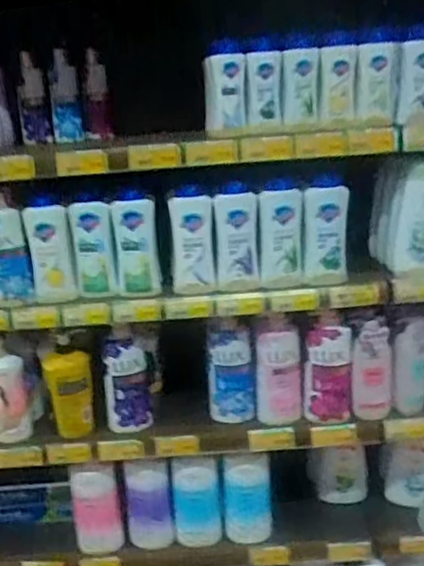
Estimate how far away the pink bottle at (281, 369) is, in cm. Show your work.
Edges: (277, 314), (279, 425)
Actual span ≈ 21.9 cm
Apparent span = sqrt((279 - 277)^2 + (425 - 314)^2) = 111 px
Focal length ≈ 580 px
Distance = focal length * actual span / apparent span = 580 * 21.9 / 111 = 114.4 cm
